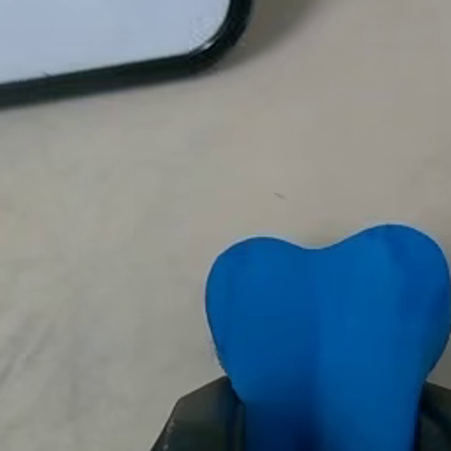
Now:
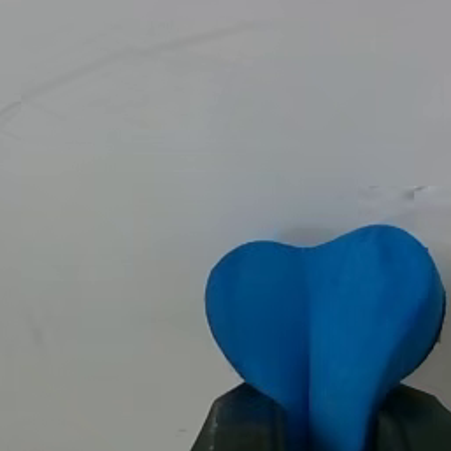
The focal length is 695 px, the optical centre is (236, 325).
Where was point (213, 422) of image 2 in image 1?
on the gripper
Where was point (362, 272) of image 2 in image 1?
moved
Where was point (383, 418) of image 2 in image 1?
on the gripper
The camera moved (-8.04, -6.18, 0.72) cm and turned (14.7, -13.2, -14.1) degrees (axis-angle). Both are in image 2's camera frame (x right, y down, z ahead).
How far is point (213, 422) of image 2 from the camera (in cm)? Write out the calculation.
Same point in image 1: it moves with the camera, so can't triangulate
Depth: about 8.0 cm
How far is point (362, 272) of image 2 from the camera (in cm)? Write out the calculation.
Same point in image 1: it moved, so can't triangulate
Depth: about 9.0 cm
